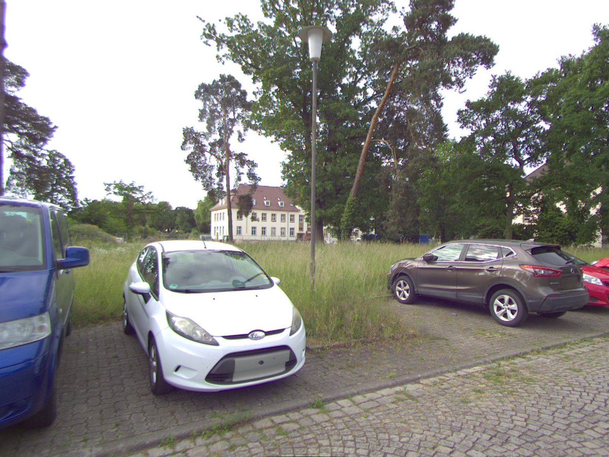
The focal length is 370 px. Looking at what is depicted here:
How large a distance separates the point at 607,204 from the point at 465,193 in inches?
560

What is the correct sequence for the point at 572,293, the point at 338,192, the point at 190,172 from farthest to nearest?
the point at 190,172 > the point at 338,192 > the point at 572,293

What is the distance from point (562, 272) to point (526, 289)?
82 cm

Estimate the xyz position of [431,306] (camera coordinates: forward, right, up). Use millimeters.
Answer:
(8702, 2958, -1738)

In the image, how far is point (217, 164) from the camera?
162 ft

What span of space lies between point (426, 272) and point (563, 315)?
9.37ft

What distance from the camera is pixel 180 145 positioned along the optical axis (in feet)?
155

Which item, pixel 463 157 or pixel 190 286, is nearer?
pixel 190 286

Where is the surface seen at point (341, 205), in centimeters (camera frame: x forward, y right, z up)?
(3413, 336, 198)

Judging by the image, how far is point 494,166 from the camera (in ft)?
111

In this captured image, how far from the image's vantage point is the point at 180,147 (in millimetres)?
47487

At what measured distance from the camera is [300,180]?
119ft

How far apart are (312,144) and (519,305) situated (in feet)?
15.7

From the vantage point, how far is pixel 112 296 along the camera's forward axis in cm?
721

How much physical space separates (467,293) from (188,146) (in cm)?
4547

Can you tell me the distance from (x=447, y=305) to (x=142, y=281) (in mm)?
6955

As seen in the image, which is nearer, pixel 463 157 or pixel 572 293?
pixel 572 293

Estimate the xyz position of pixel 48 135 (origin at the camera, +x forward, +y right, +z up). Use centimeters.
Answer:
(3858, -2613, 910)

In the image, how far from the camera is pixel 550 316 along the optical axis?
774 centimetres

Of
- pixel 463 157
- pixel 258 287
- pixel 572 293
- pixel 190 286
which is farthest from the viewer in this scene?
pixel 463 157

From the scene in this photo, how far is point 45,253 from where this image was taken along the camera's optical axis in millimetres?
3379

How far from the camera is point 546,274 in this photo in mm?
6880

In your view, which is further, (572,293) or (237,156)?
(237,156)
